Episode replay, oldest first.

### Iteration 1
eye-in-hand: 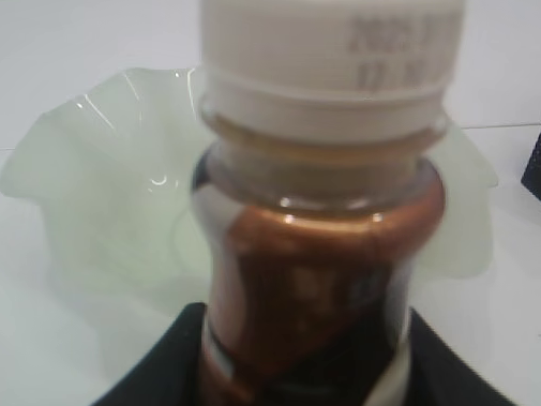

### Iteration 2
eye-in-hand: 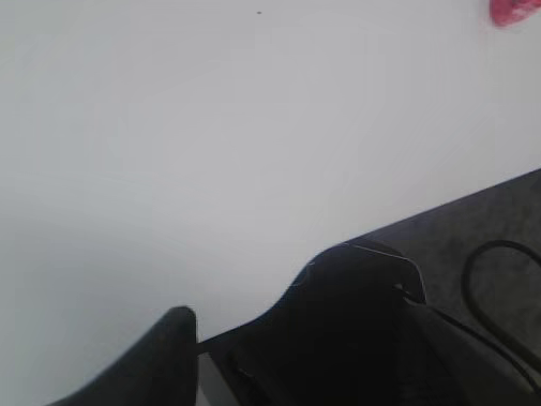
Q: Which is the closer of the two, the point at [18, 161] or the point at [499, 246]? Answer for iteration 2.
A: the point at [18, 161]
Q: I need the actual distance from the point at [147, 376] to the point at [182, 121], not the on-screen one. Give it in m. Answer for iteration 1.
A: 0.243 metres
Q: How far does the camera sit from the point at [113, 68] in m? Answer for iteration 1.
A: 0.452 metres
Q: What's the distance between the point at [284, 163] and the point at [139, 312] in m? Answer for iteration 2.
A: 0.119 metres
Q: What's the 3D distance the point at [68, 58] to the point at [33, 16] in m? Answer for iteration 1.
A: 0.117 metres
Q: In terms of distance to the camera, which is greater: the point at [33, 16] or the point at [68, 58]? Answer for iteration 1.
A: the point at [33, 16]
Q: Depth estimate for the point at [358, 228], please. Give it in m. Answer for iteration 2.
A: 0.333 metres
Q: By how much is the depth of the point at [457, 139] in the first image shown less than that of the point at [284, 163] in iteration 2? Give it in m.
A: 0.048 metres
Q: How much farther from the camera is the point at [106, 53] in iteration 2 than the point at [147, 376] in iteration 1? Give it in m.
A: 0.203 metres
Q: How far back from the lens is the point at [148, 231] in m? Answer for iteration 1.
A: 0.271 metres
